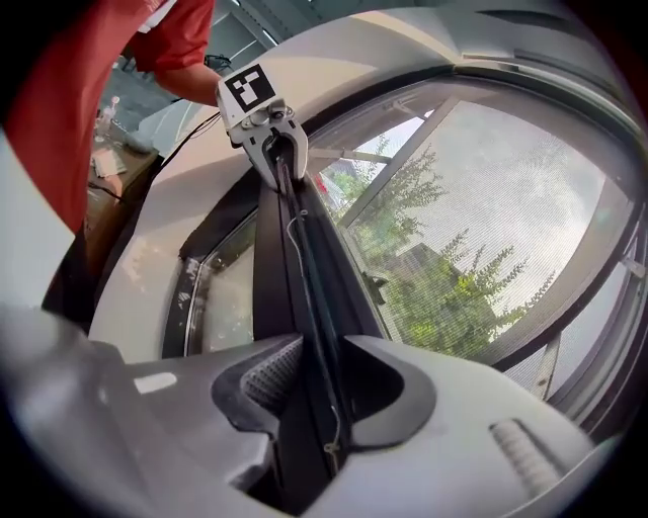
A string stretched from the surface at column 362, row 208 to the surface at column 446, row 225 would measure 33.9cm.
The distance from the camera to the surface at column 238, row 220 is 55.8cm.
Between the surface at column 451, row 158 and the surface at column 227, row 285, the greater distance from the camera belongs to the surface at column 227, row 285.
